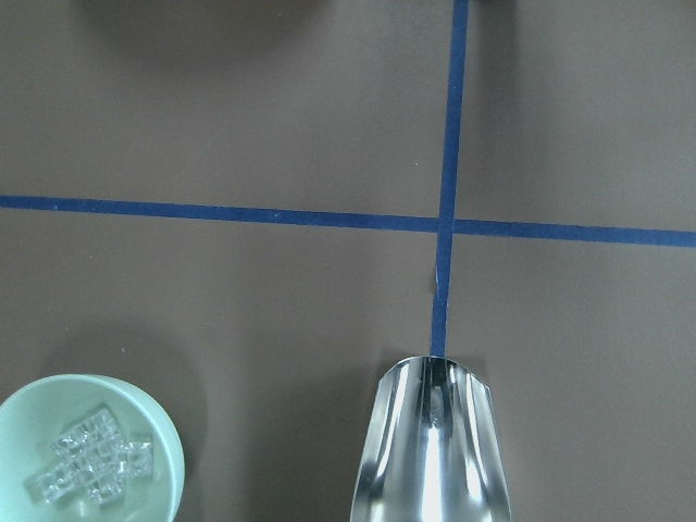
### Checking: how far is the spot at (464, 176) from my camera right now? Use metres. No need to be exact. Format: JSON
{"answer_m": 0.34}

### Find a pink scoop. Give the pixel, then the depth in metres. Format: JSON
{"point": null, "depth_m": null}

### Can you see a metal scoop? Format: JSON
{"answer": true}

